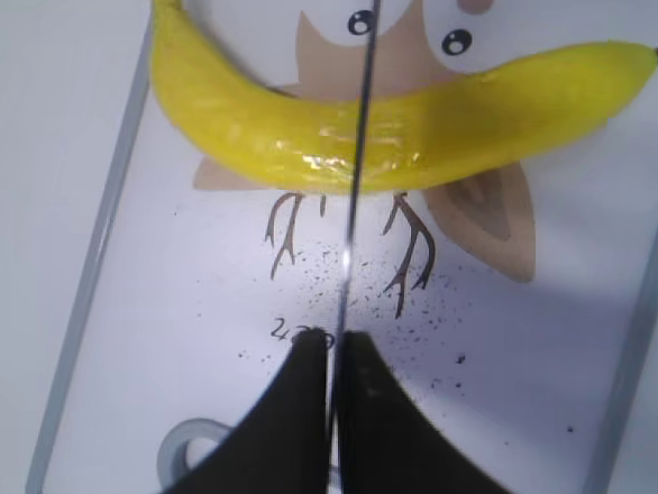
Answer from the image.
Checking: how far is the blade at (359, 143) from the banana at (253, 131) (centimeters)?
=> 3.8 centimeters
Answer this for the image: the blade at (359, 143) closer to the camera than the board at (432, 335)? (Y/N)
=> Y
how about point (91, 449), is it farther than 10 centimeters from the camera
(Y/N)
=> Y
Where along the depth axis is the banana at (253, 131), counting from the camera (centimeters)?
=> 19.3 centimeters
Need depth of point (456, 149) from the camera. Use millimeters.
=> 179 millimeters
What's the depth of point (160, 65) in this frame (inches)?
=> 8.0 inches
